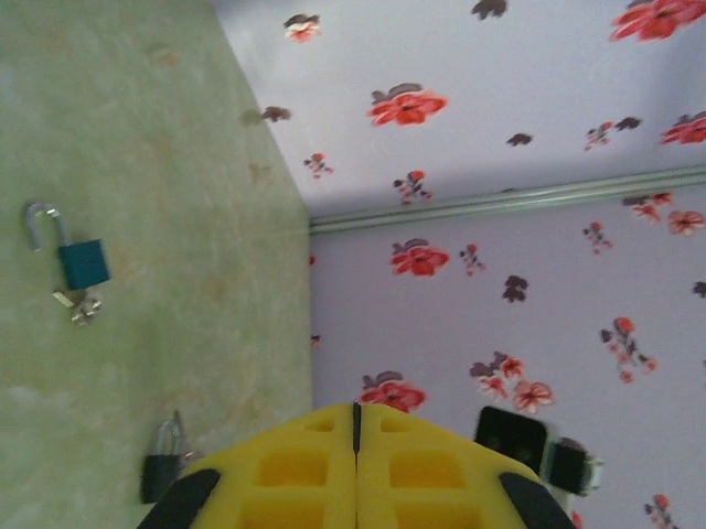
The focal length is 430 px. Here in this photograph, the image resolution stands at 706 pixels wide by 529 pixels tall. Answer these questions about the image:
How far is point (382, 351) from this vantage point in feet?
2.67

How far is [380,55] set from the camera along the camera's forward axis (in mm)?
572

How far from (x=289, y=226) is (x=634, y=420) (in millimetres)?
657

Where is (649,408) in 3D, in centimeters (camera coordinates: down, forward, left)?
(24.0, 71.3, -49.2)

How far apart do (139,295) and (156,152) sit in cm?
11.8

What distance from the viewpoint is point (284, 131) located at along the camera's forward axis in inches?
26.97

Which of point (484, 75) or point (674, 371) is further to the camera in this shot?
point (674, 371)

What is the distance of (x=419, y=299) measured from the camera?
84.4 cm

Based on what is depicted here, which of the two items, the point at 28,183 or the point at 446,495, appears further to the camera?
the point at 28,183

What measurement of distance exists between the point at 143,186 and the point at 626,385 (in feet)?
2.59

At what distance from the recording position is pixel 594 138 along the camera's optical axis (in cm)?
75.3

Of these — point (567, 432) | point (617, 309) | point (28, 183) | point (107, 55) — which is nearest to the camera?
point (28, 183)

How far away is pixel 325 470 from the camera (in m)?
0.07

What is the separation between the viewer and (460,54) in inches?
22.80

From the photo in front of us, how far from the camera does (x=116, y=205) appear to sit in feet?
0.93

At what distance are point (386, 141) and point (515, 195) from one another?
0.32 meters

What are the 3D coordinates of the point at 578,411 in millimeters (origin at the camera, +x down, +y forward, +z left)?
(249, 726, -381)

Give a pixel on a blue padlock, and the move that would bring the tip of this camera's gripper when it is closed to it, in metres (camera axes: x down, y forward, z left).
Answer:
[84, 262], offset (-0.030, 0.140, 0.148)
